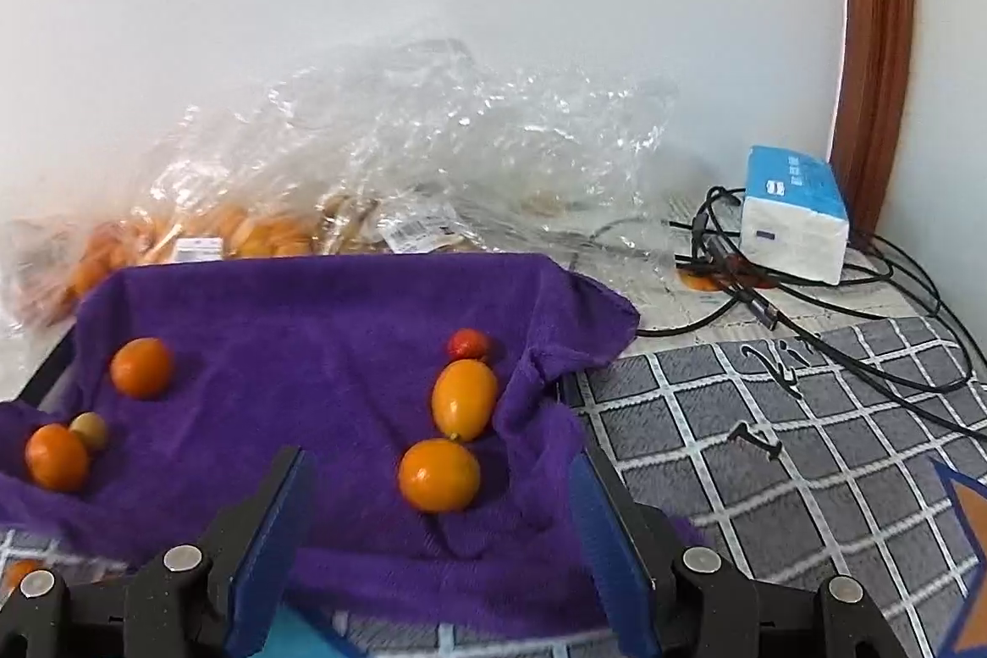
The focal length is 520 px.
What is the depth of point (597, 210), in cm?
38.8
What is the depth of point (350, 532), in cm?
21.3
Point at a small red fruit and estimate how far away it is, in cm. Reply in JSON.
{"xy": [471, 345], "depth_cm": 27.8}
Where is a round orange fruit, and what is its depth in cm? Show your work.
Location: (438, 476)
Opposite edges: (397, 481), (480, 470)
Size in the image = sqrt((480 - 397)^2 + (481 - 470)^2) = 84 px
Real size: about 3.5 cm
Distance from the camera = focal length * real size / size in the image = 520 * 3.5 / 84 = 21.7 cm
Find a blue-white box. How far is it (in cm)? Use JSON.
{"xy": [794, 226], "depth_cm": 31.5}
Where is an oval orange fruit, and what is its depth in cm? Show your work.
Location: (464, 400)
Opposite edges: (433, 386), (493, 410)
Size in the image = sqrt((493 - 433)^2 + (410 - 386)^2) = 65 px
Real size: about 3.1 cm
Distance from the camera = focal length * real size / size in the image = 520 * 3.1 / 65 = 24.8 cm
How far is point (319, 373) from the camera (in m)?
0.295
